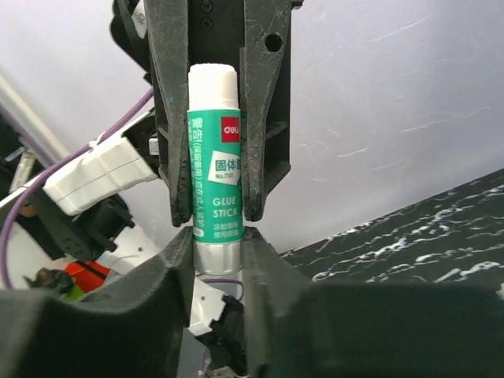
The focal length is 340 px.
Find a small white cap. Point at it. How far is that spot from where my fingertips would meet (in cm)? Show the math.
Where the fingertips would meet: pixel (218, 233), depth: about 14.9 cm
Small white cap: pixel (212, 76), depth: about 11.7 cm
Ahead = object depth - fingertip depth = 11.7 - 14.9 = -3.2 cm
Right of the fingertips: about -0.1 cm
Down from the fingertips: about -5.7 cm
Total distance = sqrt(ahead^2 + right^2 + down^2) = sqrt((-3.2)^2 + (-0.1)^2 + (-5.7)^2) = 6.5 cm
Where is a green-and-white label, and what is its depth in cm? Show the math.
Location: (214, 125)
Edges: (213, 109), (217, 242)
Size in the image = sqrt((217 - 213)^2 + (242 - 109)^2) = 133 px
Real size: about 4.7 cm
Distance = focal length * real size / size in the image = 340 * 4.7 / 133 = 12.0 cm
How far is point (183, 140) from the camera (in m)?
0.13
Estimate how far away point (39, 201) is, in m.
0.41
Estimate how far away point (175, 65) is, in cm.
14.6
